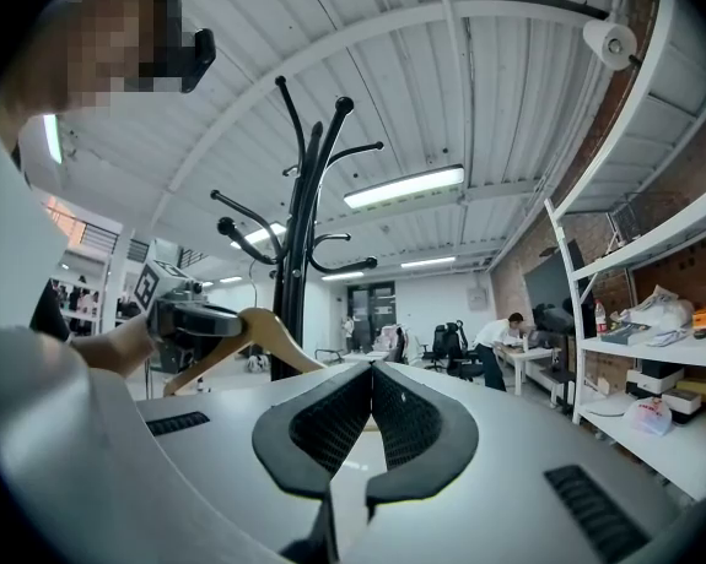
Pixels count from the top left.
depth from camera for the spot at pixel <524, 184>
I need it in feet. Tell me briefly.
The depth is 5.3 feet.
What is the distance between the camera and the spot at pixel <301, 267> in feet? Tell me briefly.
Estimated at 1.0 feet.
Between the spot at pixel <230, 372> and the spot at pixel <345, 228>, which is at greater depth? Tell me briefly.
The spot at pixel <230, 372> is further away.
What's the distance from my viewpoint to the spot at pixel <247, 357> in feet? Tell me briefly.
The camera is 14.7 feet from the spot at pixel <247, 357>.
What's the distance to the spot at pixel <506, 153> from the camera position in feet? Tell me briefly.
About 4.4 feet from the camera.
